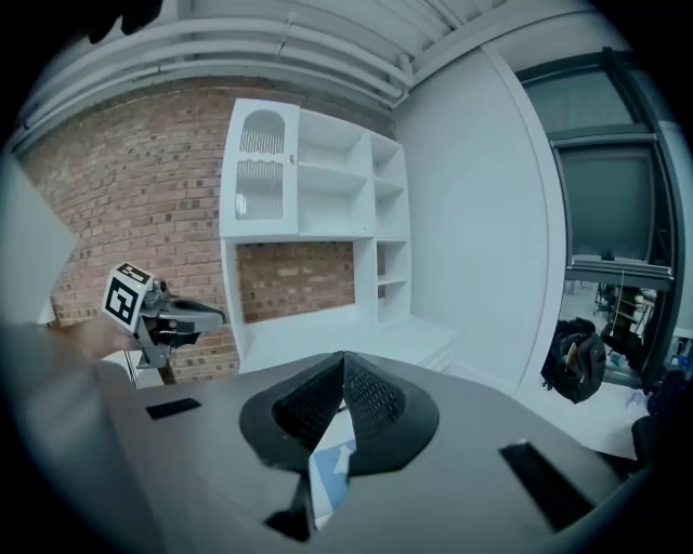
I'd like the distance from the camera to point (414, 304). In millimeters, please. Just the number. 1320
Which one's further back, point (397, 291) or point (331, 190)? point (397, 291)
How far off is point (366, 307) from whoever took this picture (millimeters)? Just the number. 987
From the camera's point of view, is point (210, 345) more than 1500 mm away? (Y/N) N
